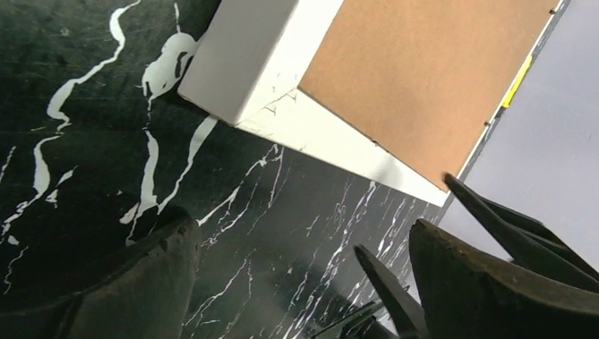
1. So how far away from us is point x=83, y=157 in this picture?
10.2 centimetres
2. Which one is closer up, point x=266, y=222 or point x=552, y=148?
point x=266, y=222
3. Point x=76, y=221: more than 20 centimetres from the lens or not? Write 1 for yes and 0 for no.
0
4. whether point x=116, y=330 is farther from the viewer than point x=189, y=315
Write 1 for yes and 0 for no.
0
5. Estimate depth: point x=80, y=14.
8.5 centimetres
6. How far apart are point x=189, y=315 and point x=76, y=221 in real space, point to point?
9.1 centimetres
